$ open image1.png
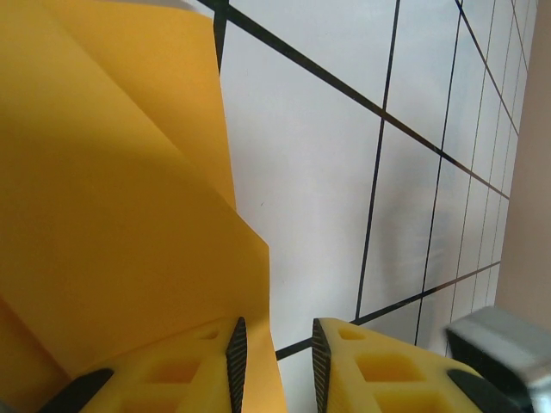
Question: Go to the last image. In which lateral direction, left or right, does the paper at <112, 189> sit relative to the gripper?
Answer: Left

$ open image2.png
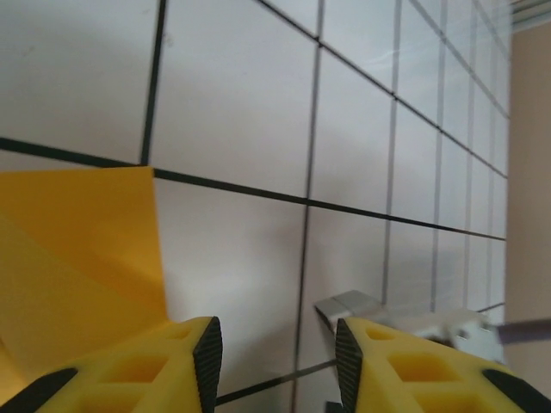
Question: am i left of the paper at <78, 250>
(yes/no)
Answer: No

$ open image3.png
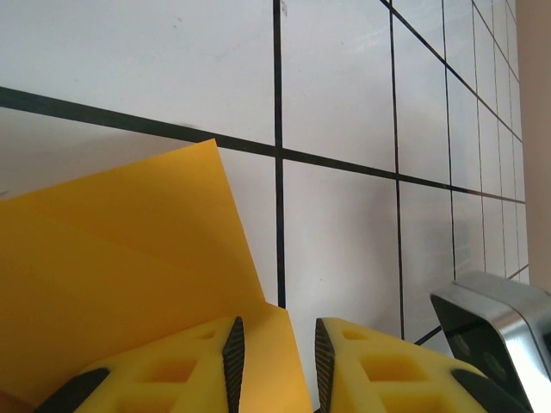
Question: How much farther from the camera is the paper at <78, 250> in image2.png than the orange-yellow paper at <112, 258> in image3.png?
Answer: 41 millimetres

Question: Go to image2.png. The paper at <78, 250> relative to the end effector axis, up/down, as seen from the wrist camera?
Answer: Up 7 millimetres

